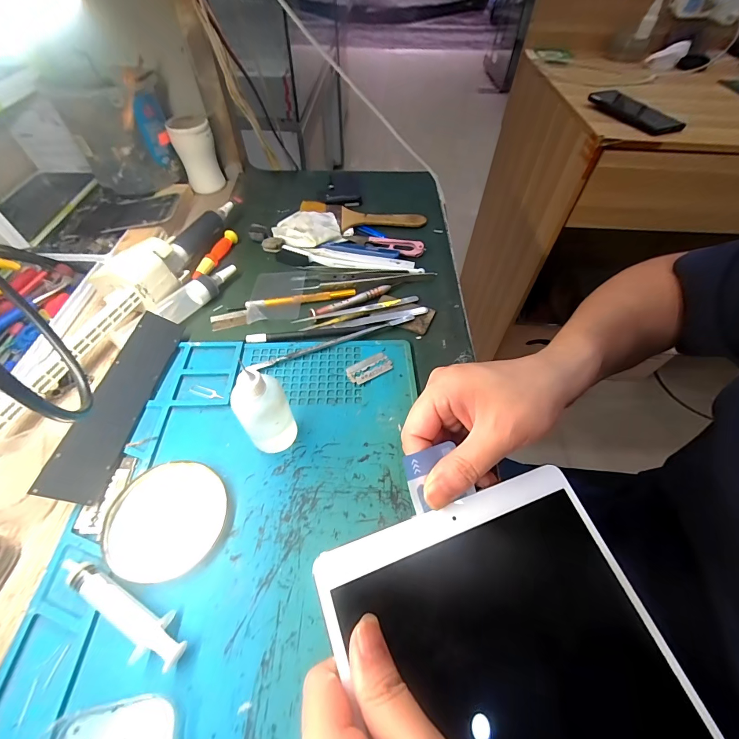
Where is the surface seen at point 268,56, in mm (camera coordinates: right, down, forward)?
(-277, -856, 935)

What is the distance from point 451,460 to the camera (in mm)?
207

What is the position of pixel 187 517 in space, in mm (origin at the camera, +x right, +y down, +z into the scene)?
(-125, 101, 234)

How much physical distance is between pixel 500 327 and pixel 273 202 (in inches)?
30.63

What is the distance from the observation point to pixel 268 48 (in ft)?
3.06

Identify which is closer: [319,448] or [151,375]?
[319,448]

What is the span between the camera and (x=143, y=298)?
33.6 centimetres

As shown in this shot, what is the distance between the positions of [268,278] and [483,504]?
31.8cm

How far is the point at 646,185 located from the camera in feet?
2.08

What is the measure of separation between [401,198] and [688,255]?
324 mm

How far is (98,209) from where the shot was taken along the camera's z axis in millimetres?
449

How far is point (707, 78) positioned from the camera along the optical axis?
774mm

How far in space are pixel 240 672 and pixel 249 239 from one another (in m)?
0.42

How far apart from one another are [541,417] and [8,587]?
0.35m

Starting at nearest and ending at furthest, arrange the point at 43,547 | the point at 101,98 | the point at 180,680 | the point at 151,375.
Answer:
the point at 180,680 < the point at 43,547 < the point at 151,375 < the point at 101,98

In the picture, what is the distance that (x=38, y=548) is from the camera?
232 millimetres

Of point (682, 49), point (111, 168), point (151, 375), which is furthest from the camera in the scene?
point (682, 49)

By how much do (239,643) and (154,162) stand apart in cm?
53.9

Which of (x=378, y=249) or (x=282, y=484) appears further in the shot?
(x=378, y=249)

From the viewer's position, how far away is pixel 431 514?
206 millimetres

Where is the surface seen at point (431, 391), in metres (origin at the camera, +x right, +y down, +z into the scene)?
(0.040, 0.014, 0.221)

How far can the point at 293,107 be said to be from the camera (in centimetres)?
98.6

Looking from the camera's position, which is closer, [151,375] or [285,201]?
[151,375]
